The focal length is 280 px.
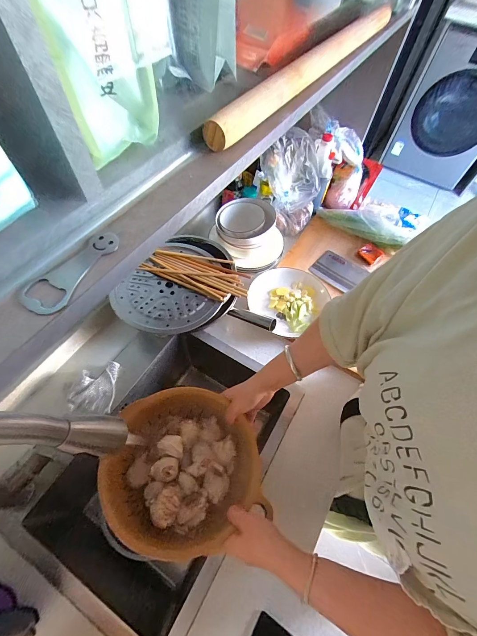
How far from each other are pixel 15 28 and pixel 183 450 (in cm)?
48.8

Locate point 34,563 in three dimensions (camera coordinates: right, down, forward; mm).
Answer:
(-346, 417, 468)

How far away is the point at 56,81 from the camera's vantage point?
160mm

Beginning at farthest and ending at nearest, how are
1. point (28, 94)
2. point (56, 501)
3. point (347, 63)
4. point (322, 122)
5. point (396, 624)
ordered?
point (322, 122), point (56, 501), point (347, 63), point (396, 624), point (28, 94)

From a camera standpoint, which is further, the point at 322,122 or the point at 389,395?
the point at 322,122

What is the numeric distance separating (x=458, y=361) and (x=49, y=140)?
323mm

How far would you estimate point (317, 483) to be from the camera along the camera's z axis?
0.55 meters

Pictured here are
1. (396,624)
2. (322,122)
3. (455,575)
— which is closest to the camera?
(455,575)

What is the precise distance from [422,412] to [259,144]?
30.3cm

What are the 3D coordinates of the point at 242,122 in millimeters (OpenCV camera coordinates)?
(4, -199, 289)

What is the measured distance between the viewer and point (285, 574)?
1.102 feet

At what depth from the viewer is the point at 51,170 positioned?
194 mm

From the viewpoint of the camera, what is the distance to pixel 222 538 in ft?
1.24

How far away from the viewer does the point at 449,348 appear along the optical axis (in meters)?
0.22

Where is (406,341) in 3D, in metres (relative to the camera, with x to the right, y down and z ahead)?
(0.161, 0.023, 0.269)

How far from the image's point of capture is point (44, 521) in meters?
0.52

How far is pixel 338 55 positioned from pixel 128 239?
430mm

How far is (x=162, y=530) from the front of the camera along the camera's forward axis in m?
0.40

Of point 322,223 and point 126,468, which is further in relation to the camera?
point 322,223

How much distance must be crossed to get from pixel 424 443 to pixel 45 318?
1.002 feet

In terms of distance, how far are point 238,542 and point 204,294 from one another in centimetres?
43.1

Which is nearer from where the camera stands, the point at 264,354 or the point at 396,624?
the point at 396,624

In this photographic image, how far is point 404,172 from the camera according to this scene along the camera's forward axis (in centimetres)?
226.4
